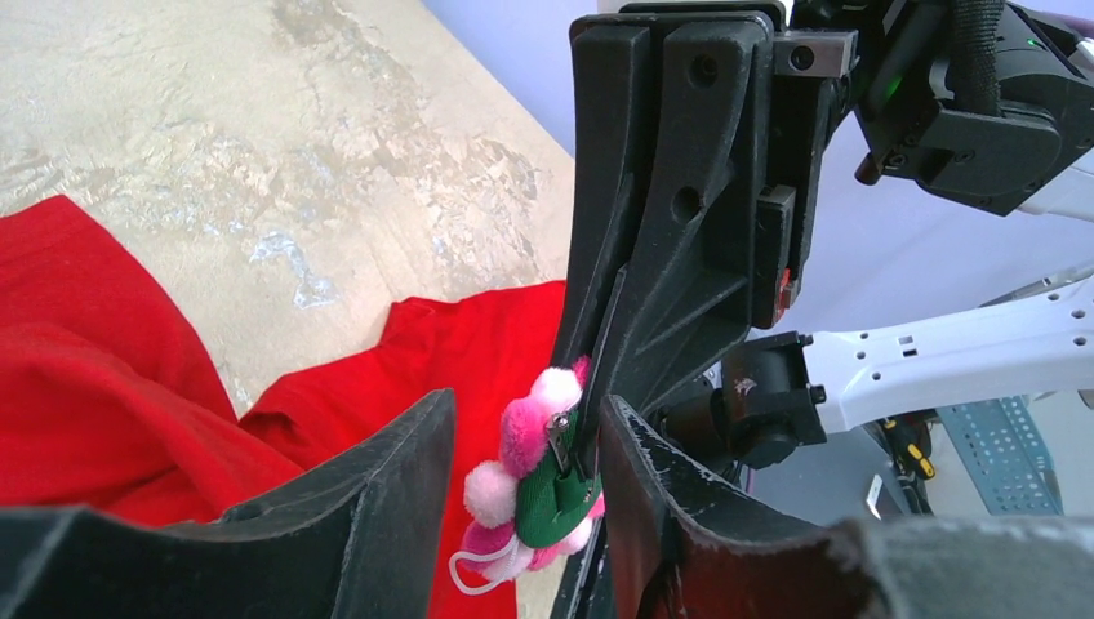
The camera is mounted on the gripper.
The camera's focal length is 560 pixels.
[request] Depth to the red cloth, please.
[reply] Depth: 21.2 centimeters.
